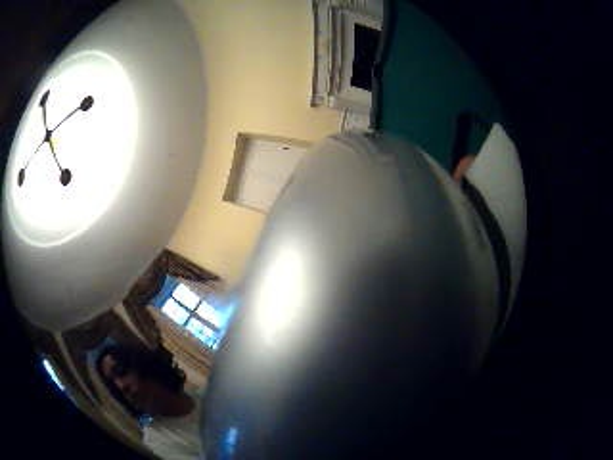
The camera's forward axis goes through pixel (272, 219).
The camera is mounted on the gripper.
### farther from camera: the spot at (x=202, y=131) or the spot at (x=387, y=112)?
spot at (x=202, y=131)

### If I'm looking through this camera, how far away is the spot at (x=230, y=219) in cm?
302

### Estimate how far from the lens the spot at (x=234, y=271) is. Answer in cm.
263

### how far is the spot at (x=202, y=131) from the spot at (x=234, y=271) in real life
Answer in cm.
323

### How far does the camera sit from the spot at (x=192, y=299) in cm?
288

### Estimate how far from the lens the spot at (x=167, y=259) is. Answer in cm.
261

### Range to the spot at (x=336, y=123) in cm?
211

